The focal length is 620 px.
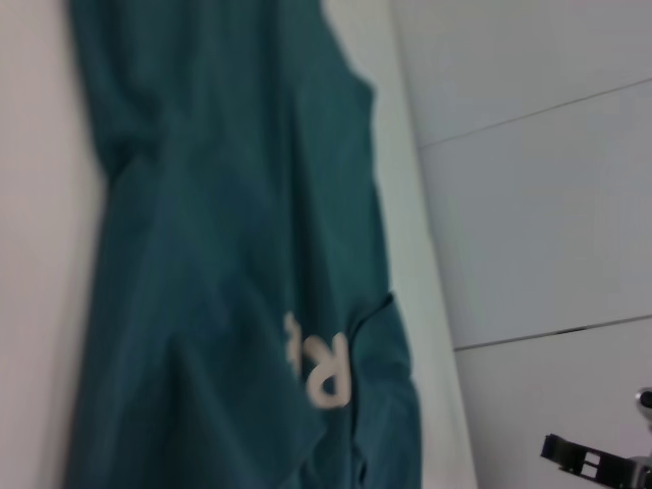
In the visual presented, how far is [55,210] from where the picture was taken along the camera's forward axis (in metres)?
0.24

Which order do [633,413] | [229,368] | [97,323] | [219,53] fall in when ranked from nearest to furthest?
[97,323], [229,368], [219,53], [633,413]

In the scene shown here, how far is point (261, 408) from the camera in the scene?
0.964ft

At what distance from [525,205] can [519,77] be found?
0.24 meters

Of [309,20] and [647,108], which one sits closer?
[309,20]

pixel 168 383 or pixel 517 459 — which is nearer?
pixel 168 383

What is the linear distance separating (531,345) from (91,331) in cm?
84.6

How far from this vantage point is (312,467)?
379 mm

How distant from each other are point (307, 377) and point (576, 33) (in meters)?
0.92

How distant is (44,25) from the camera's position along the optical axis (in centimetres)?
26.6

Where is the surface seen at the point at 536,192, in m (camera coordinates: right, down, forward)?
(0.359, -0.094, 1.033)

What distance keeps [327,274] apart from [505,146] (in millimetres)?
732

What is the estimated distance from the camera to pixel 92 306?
0.821 feet

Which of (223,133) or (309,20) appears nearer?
(223,133)

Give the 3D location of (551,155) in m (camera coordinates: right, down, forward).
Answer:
(0.386, -0.155, 1.038)

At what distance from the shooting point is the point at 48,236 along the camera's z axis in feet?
0.78

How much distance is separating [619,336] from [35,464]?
35.25 inches

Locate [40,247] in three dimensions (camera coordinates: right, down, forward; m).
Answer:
(-0.103, -0.001, 0.232)

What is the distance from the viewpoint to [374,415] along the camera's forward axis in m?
0.47

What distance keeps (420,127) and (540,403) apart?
1.727 feet

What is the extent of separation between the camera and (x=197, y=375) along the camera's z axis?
0.27 metres

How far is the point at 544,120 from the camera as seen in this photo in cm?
105.8

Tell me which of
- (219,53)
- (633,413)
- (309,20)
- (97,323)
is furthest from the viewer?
(633,413)
